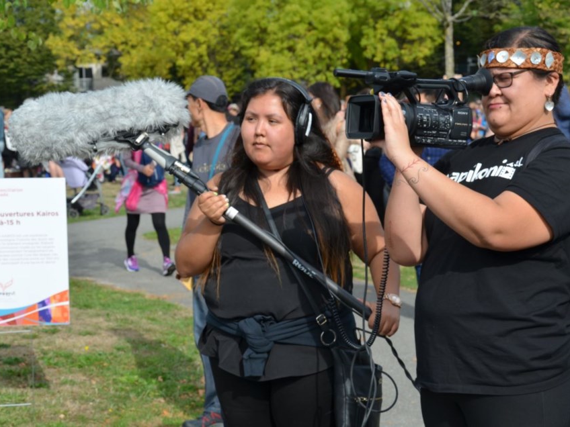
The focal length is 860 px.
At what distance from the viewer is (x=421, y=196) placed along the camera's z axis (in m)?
2.47

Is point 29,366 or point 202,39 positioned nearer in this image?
point 29,366

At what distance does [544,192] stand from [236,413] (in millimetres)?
1612

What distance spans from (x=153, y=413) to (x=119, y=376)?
726mm

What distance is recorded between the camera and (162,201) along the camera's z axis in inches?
414

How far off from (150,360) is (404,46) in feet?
132

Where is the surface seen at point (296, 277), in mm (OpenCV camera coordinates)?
(46, 250, 3354)

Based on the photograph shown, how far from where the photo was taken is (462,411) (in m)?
2.71

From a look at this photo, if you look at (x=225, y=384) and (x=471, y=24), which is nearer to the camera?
(x=225, y=384)

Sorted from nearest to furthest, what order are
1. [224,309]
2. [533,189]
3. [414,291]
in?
[533,189] < [224,309] < [414,291]

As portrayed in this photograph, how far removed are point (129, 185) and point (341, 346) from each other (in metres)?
7.56

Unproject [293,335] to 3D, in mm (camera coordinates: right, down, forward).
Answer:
(33, 473, 3338)

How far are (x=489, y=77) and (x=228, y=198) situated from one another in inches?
48.4

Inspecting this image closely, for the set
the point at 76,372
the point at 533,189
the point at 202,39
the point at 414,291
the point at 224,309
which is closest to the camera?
the point at 533,189

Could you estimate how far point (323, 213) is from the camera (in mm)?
3432

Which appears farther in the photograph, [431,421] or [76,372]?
[76,372]

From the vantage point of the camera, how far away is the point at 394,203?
2820 mm

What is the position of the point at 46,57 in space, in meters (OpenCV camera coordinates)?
(-14.97, -9.79, 53.83)

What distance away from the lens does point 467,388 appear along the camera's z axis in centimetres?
261

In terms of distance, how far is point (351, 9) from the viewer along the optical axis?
149ft

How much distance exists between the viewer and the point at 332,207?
3458 mm

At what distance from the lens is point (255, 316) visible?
334cm

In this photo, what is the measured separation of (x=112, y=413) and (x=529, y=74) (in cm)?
378
